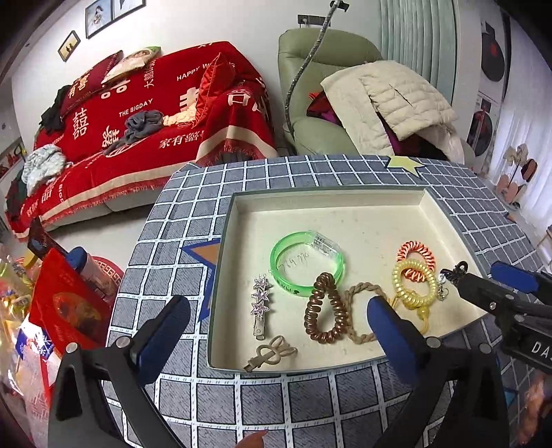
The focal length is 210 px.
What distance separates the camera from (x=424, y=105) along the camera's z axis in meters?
0.464

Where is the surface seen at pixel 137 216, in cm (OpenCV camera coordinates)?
(-90.8, -12.5, 115.0)

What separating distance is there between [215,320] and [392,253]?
0.672 ft

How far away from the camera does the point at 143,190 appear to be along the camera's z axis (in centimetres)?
91.4

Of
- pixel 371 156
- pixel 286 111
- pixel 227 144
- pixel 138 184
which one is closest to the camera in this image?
pixel 371 156

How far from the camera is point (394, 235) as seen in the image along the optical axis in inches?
9.73

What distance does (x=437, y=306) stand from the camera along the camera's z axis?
17.3cm

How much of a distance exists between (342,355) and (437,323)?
0.360 feet

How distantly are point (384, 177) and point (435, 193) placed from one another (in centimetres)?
11.0

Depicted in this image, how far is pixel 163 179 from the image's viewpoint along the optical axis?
89.2cm

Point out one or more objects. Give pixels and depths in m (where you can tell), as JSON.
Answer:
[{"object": "green bangle", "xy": [307, 265]}, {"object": "grid-patterned tablecloth", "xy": [179, 241], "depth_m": 0.260}, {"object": "shallow cream tray", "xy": [331, 210], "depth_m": 0.284}]

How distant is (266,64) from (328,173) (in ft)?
4.648

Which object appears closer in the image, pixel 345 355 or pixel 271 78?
pixel 345 355

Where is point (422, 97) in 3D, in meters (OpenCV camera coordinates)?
(0.480, -0.460, 0.471)

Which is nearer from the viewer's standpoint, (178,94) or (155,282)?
(155,282)

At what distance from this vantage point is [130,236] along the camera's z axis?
1.049 m

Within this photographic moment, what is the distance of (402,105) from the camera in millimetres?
488

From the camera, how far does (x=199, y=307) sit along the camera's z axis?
197 millimetres
